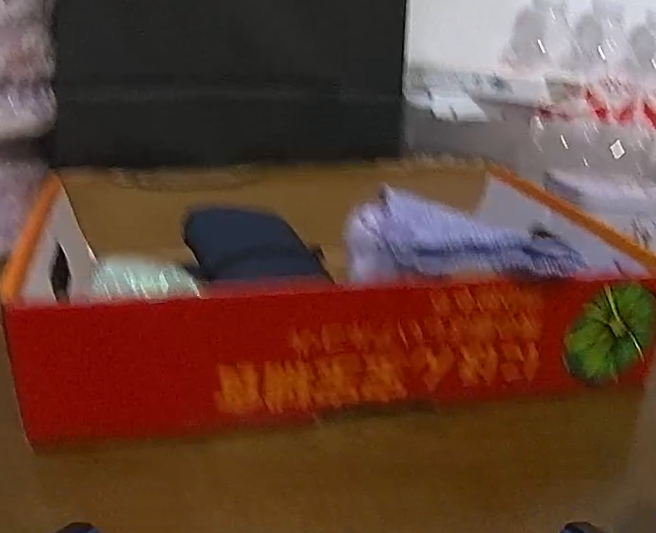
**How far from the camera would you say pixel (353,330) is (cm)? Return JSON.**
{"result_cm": 29.9}

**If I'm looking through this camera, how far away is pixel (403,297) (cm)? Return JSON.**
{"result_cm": 29.9}

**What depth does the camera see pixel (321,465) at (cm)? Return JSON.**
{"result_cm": 28.9}

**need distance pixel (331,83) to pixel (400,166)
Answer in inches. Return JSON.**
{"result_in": 3.2}

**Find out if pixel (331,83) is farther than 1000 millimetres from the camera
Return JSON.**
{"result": false}

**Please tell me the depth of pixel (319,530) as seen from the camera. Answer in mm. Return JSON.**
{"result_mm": 250}

